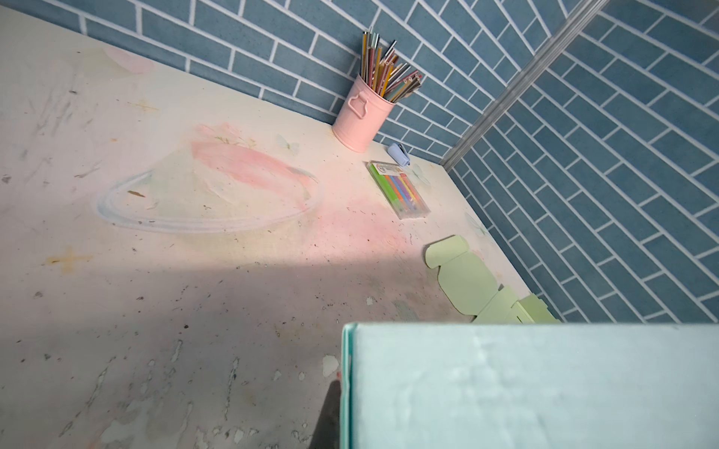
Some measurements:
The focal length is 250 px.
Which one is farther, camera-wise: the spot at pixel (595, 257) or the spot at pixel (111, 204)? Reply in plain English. Given the spot at pixel (595, 257) and the spot at pixel (111, 204), the farther one from the lens is the spot at pixel (595, 257).
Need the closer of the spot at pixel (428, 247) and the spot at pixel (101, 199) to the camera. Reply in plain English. The nearer to the camera, of the spot at pixel (428, 247) and the spot at pixel (101, 199), is the spot at pixel (101, 199).
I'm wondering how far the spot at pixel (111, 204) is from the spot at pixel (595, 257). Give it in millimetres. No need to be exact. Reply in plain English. As the crow flies, the spot at pixel (595, 257) to the spot at pixel (111, 204) is 901 millimetres.
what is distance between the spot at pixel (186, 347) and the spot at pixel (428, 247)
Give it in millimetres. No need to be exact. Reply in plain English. The estimated distance from the spot at pixel (428, 247) to the spot at pixel (186, 347) is 408 millimetres.
